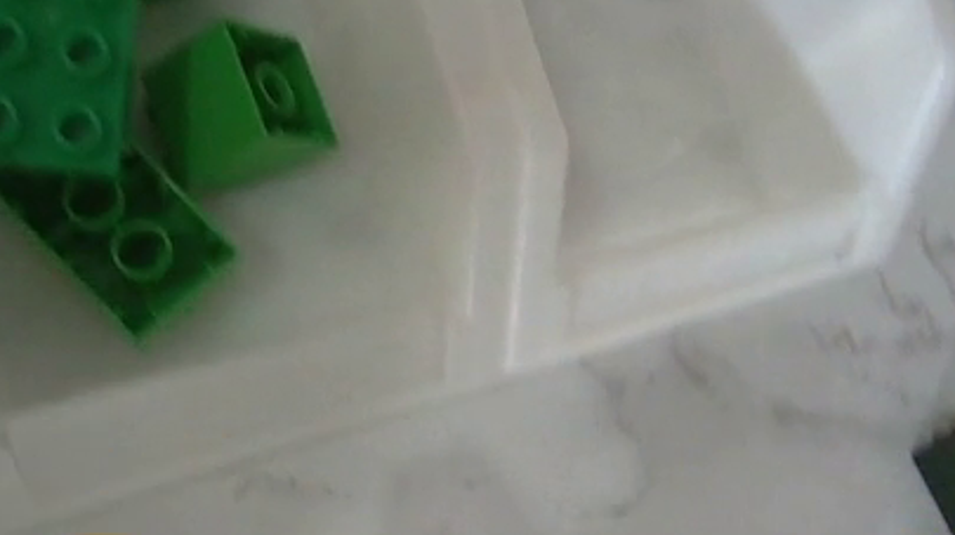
From the viewpoint of someone looking back toward the camera, is the green brick at [236, 100] on their left or right?

right

To push the green brick at [236, 100] off the farther of the photo's left and right edges, which side of it do I poke, right or left?

left

